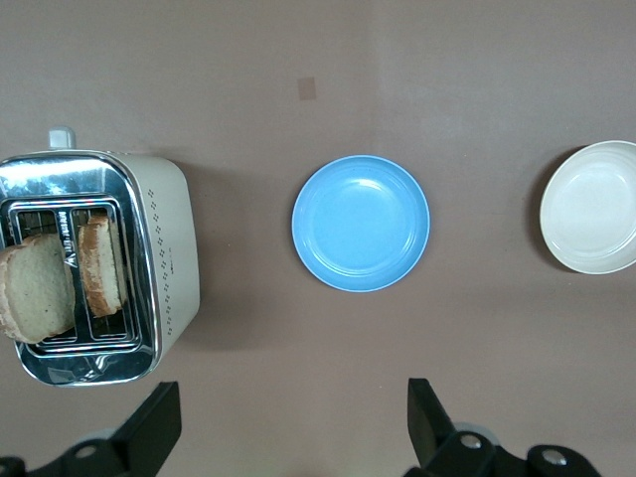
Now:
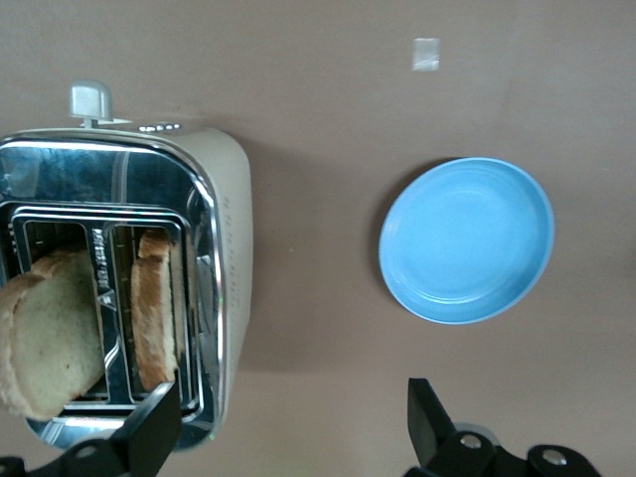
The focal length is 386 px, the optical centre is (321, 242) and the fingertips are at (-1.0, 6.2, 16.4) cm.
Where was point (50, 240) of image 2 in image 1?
[35, 228]
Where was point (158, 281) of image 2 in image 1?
[95, 234]
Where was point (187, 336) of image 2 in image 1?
[127, 285]
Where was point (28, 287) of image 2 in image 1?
[17, 249]
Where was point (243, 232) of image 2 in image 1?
[180, 224]
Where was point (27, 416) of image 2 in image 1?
[17, 339]
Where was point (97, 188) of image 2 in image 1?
[60, 184]
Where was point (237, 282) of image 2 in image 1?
[168, 254]
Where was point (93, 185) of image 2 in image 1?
[58, 183]
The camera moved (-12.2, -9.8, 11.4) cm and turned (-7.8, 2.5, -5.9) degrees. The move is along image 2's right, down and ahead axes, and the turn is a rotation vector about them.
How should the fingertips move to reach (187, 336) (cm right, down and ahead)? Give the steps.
Match in image 1: (127, 285)
Lens distortion: small
With the camera's turn undone = (127, 285) rotated by (7.8, -2.5, 5.9) degrees = (105, 211)
Parallax in y = 211 − 336 = -125 px
Pixels from centre = 211 − 242 = -31 px
Depth = (focal length × move down − pixels from centre × move ahead) ÷ parallax = (386 × (-9.8) − (-31) × 11.4) ÷ (-125) = (-3782.8 − (-353.4)) ÷ (-125) = -3429.4 ÷ (-125) = 27.4 cm
Right of the camera = (x − centre x) × depth ÷ focal length = (187 − 321) × 27.4 ÷ 386 = -9.5 cm
Down from the camera = (y − centre y) × depth ÷ focal length = (336 − 242) × 27.4 ÷ 386 = 6.7 cm
Offset = (right, down, depth) − fingertips = (-9.5, 6.7, 27.4) − (-1.0, 6.2, 16.4) = (-8.5, 0.5, 11.0) cm
If I closed now, would that point be between the fingertips? no
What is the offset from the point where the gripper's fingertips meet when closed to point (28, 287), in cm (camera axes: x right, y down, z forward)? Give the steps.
Match in image 1: (17, 249)
Lens distortion: small
With the camera's turn undone = (17, 249) rotated by (7.8, -2.5, 5.9) degrees = (-12, 162)
Parallax in y = 162 − 287 = -125 px
Pixels from centre = 162 − 242 = -80 px
Depth = (focal length × move down − pixels from centre × move ahead) ÷ parallax = (386 × (-9.8) − (-80) × 11.4) ÷ (-125) = (-3782.8 − (-912)) ÷ (-125) = -2870.8 ÷ (-125) = 23.0 cm
Right of the camera ≈ -17.7 cm
Down from the camera ≈ 2.7 cm
Offset = (right, down, depth) − fingertips = (-17.7, 2.7, 23.0) − (-1.0, 6.2, 16.4) = (-16.7, -3.5, 6.6) cm
If I closed now, would that point be between the fingertips? no
